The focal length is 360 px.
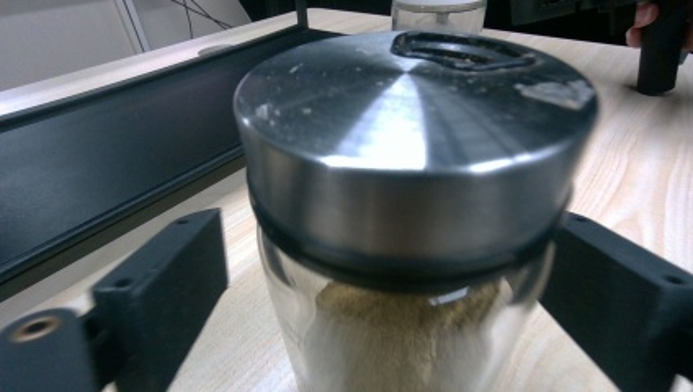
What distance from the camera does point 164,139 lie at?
1.064 ft

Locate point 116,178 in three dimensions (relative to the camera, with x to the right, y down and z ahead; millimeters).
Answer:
(-179, -14, 276)

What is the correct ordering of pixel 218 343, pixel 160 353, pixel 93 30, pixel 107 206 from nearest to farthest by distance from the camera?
pixel 160 353 < pixel 218 343 < pixel 107 206 < pixel 93 30

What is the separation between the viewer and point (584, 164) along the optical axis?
0.253 metres

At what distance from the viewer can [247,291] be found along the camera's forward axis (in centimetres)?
19.7

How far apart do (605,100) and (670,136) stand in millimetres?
71

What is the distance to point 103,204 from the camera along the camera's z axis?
0.250 metres

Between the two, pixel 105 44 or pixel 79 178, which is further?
pixel 105 44

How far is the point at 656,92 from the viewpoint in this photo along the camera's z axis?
0.326m

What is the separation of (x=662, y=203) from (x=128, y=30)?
1.572m

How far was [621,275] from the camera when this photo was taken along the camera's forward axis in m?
0.070

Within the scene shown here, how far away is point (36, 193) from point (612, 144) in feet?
1.439

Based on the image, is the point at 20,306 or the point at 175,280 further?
the point at 20,306

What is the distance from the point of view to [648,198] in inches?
8.67

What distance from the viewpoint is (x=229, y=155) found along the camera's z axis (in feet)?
0.963

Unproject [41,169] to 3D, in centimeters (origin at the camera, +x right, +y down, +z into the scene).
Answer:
(-25.2, -2.3, 29.2)

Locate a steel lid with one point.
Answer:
(407,155)

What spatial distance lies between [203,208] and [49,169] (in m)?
0.152
